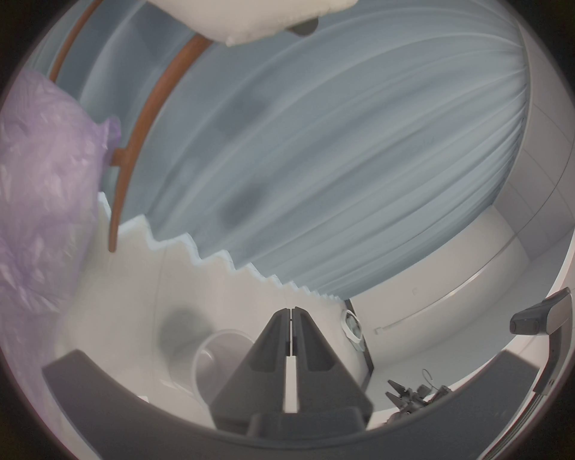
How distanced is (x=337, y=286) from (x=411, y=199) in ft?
3.203

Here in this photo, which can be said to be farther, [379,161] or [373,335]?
[373,335]

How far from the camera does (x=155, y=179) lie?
359 millimetres

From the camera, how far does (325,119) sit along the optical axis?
0.392 meters

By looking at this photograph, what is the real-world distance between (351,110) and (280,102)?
0.764 feet

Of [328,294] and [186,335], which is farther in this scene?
[328,294]

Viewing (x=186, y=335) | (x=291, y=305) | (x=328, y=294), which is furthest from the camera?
(x=328, y=294)

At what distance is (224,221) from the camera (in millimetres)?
541

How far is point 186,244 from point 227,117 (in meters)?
0.549

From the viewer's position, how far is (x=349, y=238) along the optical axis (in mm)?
824

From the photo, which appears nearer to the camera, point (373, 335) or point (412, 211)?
point (412, 211)

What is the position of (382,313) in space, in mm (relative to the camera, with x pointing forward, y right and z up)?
(1713, 1270, -1119)

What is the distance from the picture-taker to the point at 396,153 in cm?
46.5

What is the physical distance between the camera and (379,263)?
1154mm

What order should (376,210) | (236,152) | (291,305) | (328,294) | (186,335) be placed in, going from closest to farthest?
(236,152), (186,335), (376,210), (291,305), (328,294)

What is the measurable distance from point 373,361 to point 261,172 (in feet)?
8.141

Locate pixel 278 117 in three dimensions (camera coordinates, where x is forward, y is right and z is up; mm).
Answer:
(293, -21, 247)

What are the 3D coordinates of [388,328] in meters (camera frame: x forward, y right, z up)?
(1.595, 1.324, -1.297)

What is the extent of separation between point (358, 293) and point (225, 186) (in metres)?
2.137

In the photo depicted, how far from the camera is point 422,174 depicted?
55.8 cm

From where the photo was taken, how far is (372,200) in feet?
2.135

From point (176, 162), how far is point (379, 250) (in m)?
1.235

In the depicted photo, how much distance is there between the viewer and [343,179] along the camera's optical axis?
0.556 m
